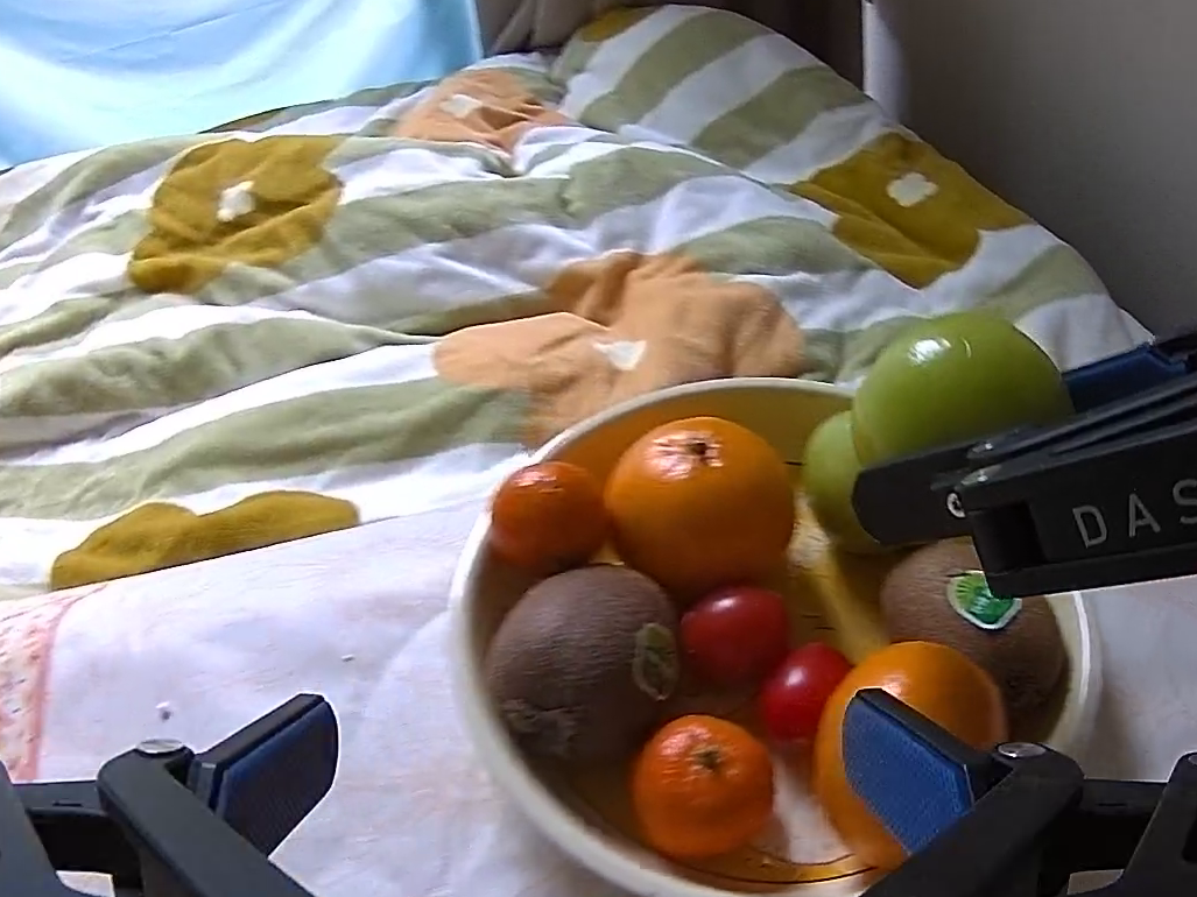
Prompt: To slide the bowl at (793, 873) toward the centre of the photo, which side of it should you push on, right or left?
Response: Right

Prompt: Trimming one side off the image so that the green apple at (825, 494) is cut out, which side goes, the right or left?
Response: Right

